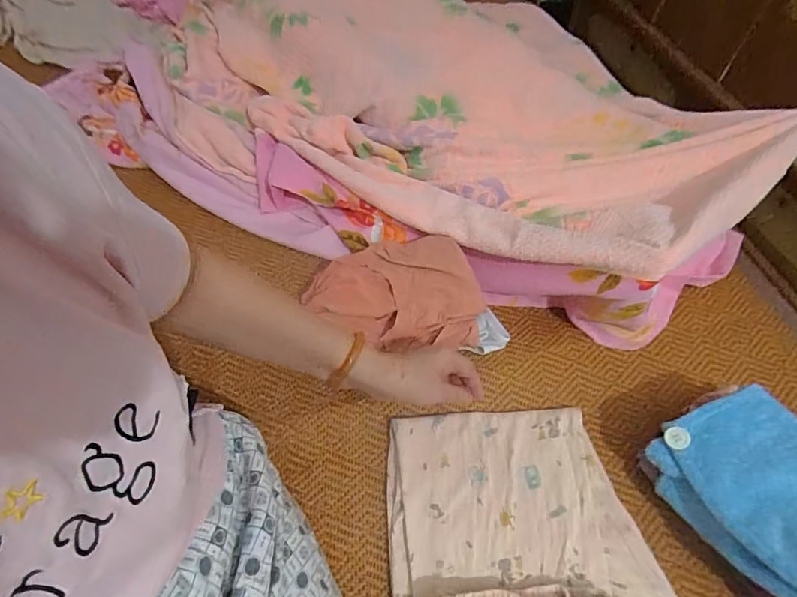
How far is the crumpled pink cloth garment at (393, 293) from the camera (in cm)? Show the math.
Edge pixels: (300, 300), (482, 293)
Actual size ≈ 23.3 cm
Apparent size = √((482 - 300)² + (300 - 293)²) = 182 px
Focal length ≈ 460 px
Depth = focal length · actual size / apparent size = 460 · 23.3 / 182 = 58.9 cm
